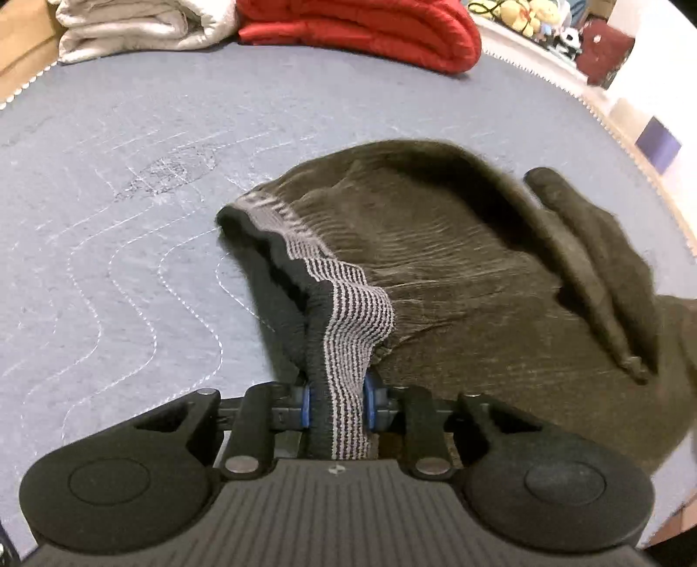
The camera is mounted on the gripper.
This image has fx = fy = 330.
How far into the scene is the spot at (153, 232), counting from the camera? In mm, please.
263

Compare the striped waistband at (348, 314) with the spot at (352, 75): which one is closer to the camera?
striped waistband at (348, 314)

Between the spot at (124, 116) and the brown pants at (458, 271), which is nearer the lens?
brown pants at (458, 271)

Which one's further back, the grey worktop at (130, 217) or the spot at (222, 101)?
spot at (222, 101)

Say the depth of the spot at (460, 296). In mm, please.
242

